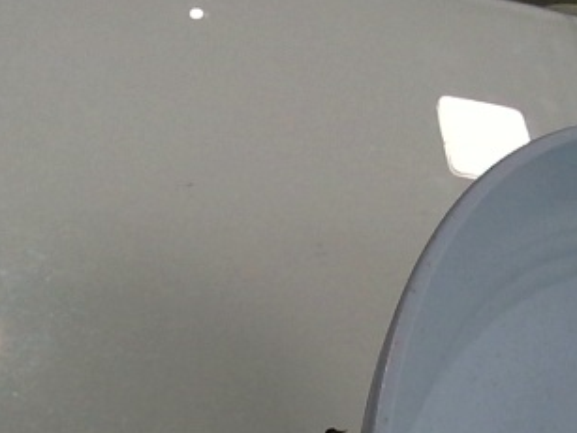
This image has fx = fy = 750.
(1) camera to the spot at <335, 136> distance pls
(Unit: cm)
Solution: That's 53.1cm.
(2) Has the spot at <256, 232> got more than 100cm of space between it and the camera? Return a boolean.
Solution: false
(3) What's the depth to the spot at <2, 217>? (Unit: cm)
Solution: Around 40.9cm.
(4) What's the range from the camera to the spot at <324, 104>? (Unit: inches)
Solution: Depth: 21.6in.
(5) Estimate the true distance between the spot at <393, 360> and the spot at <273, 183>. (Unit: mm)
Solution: About 392mm apart.
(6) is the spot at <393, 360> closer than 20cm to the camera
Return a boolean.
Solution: true
